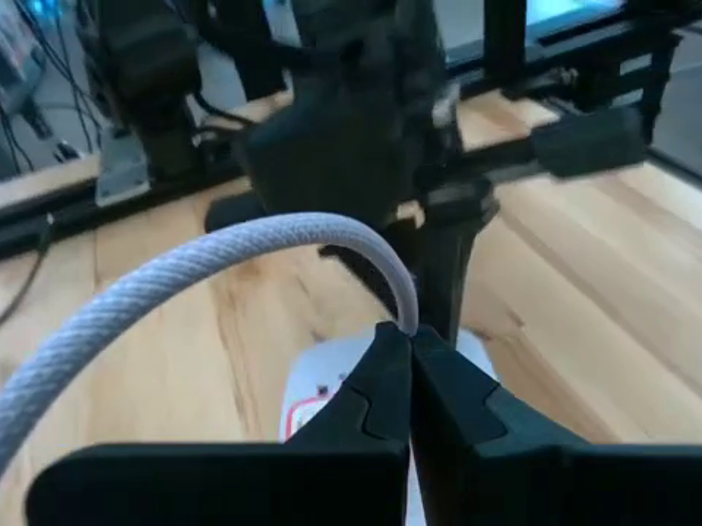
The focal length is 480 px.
Along the viewing direction, how far away is the spot at column 114, row 162 (cm)? -> About 50.3 centimeters.
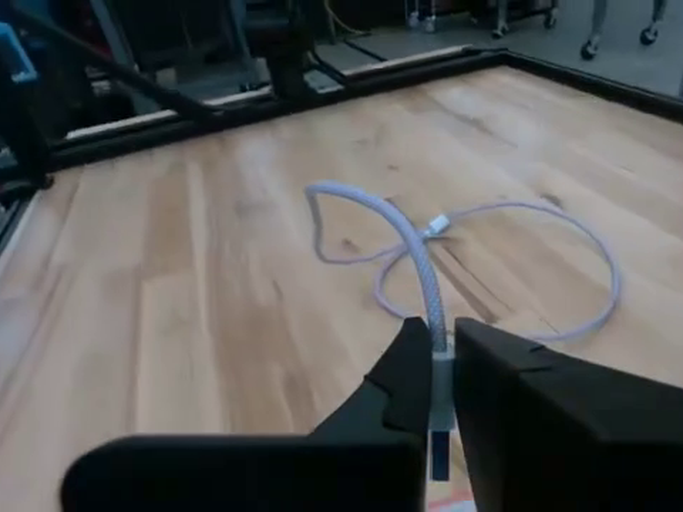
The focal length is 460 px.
Along the viewing direction, how far away is the spot at column 633, row 32 (cm)? -> About 344.3 centimeters.
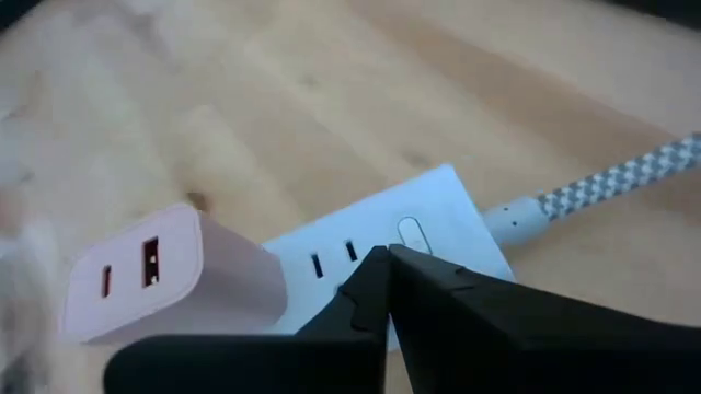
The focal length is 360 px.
Along the viewing direction, how far away is the spot at column 33, row 174 (cm)? -> About 25.1 centimeters.
